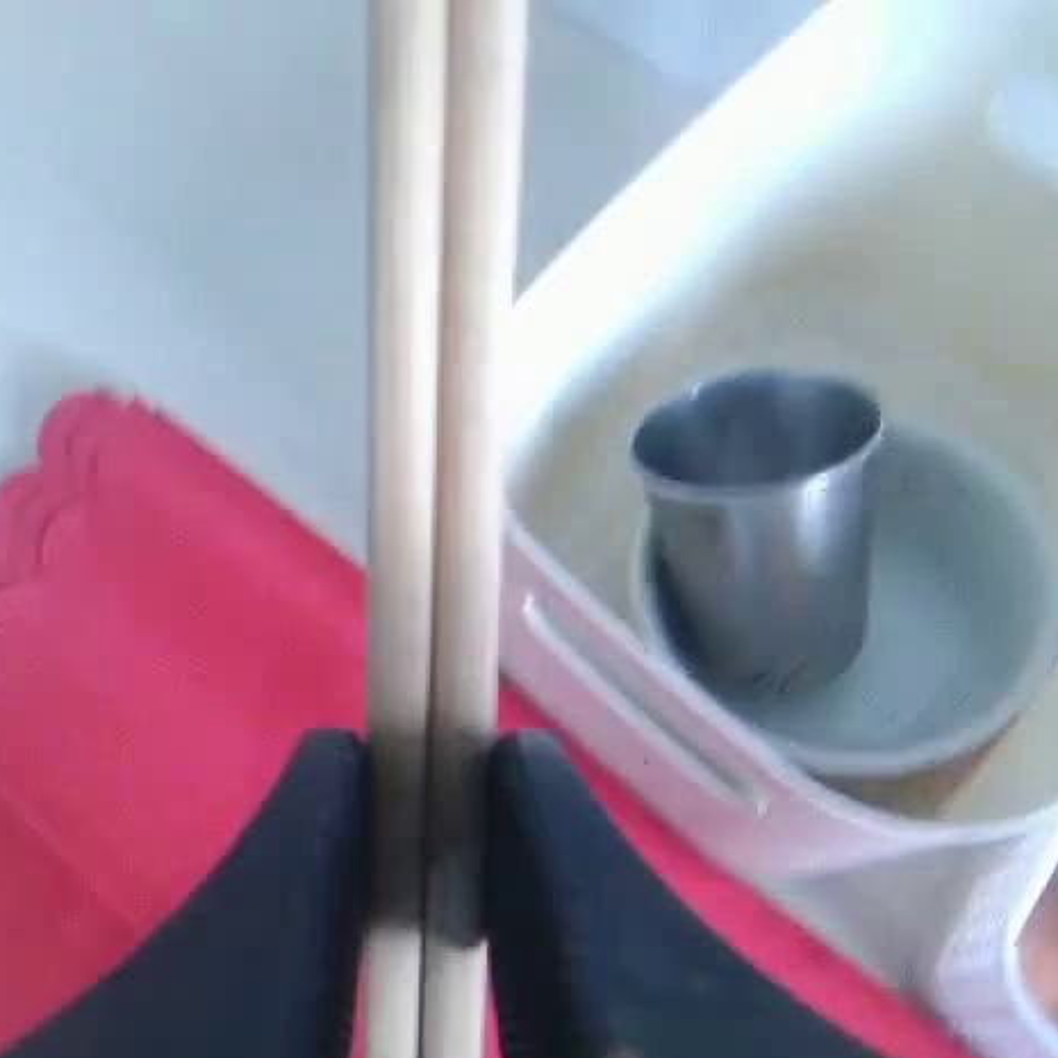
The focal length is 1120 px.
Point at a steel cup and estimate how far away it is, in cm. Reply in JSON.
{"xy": [765, 533], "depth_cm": 33.3}
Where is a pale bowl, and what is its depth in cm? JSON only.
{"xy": [974, 663], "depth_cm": 36.7}
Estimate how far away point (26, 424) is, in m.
0.448
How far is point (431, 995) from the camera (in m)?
0.114
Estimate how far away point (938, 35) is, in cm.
36.4
